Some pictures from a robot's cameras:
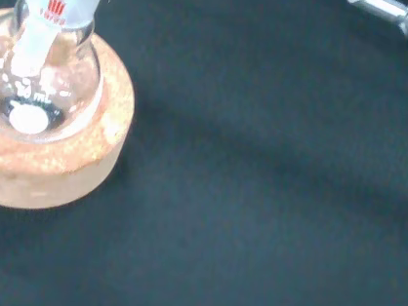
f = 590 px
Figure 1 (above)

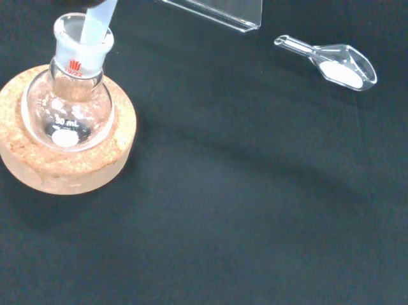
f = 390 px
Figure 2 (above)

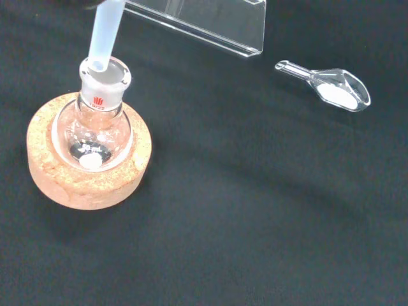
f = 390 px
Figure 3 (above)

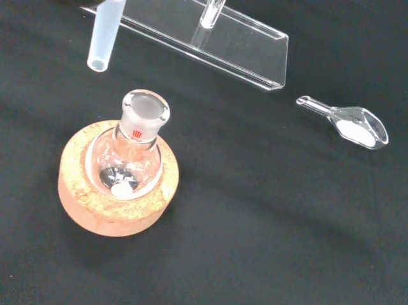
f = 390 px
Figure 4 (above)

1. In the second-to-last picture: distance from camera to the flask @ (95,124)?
23.3 centimetres
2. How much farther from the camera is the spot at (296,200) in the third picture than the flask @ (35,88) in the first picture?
11.2 centimetres
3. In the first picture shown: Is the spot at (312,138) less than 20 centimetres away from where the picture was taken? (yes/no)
No
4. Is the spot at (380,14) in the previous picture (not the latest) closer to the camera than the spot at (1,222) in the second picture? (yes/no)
No
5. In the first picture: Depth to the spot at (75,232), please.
23.9 centimetres
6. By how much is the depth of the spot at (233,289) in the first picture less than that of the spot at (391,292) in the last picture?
7.7 centimetres
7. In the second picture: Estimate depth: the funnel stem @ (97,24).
18.0 centimetres
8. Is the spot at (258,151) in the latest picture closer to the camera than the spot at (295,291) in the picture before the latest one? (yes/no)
No
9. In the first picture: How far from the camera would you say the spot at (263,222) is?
27.3 centimetres
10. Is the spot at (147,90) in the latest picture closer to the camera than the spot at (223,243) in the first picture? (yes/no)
Yes
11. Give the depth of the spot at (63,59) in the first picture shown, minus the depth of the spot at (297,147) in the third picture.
-14.7 centimetres
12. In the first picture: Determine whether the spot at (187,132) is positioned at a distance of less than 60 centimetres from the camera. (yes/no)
Yes
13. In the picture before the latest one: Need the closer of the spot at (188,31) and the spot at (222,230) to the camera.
The spot at (222,230)
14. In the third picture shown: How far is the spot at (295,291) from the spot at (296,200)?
7.6 centimetres
